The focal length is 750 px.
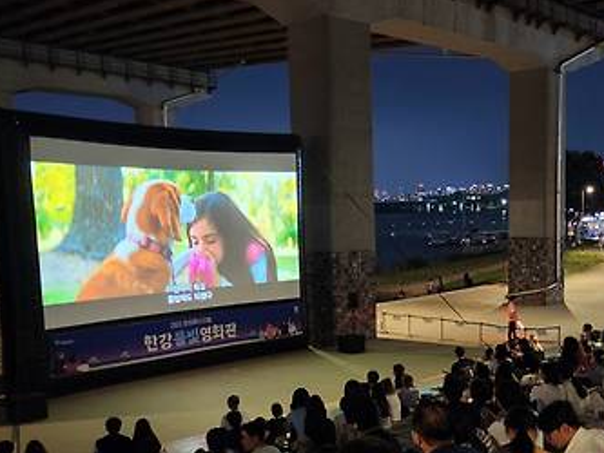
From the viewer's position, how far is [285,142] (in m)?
16.9

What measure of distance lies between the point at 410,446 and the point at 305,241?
1076 cm

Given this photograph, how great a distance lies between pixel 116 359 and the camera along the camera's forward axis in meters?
14.1

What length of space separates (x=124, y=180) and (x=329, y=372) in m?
5.31

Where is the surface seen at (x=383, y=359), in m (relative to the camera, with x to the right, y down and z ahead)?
(1.77, 2.90, 16.05)

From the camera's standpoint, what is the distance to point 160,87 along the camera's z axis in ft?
101

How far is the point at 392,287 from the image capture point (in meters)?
31.4

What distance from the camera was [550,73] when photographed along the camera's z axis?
2343cm

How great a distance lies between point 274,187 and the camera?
1670 cm

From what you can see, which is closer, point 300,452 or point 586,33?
point 300,452

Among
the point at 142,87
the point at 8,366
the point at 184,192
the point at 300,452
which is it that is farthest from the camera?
the point at 142,87

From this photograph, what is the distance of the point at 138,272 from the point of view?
14316 millimetres

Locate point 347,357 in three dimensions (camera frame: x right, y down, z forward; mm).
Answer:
(1009, 2916, 16459)

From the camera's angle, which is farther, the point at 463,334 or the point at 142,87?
the point at 142,87

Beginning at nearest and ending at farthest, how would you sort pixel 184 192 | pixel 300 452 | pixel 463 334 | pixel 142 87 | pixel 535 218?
pixel 300 452 < pixel 184 192 < pixel 463 334 < pixel 535 218 < pixel 142 87

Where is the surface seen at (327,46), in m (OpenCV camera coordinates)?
(0.63, -4.05, 17.49)

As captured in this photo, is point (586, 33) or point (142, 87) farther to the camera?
point (142, 87)

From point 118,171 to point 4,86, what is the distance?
13824mm

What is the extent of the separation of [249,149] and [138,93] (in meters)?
15.3

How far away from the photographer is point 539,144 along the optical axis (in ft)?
76.4

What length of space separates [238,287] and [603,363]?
8413 mm

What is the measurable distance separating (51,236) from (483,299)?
1571 cm

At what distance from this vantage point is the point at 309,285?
17.7 meters
